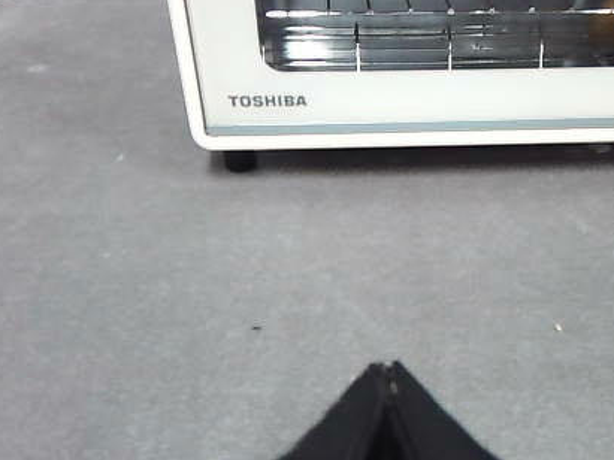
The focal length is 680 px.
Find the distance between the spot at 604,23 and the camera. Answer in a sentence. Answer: The spot at 604,23 lies at roughly 35.2cm from the camera.
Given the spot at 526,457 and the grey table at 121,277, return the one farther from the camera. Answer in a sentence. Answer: Comparing how far the spot at 526,457 and the grey table at 121,277 are from the camera, the farther is the grey table at 121,277.
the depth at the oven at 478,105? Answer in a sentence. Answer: The oven at 478,105 sits 37.7cm from the camera.
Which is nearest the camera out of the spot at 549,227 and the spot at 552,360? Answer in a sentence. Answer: Weighing the spot at 549,227 against the spot at 552,360 for camera distance, the nearer is the spot at 552,360.
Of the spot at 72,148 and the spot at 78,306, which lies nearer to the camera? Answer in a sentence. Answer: Looking at the spot at 72,148 and the spot at 78,306, what sits nearer the lens is the spot at 78,306.
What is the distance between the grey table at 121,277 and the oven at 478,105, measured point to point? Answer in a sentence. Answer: The grey table at 121,277 and the oven at 478,105 sit about 21.1cm from each other.
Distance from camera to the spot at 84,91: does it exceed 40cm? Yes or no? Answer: yes
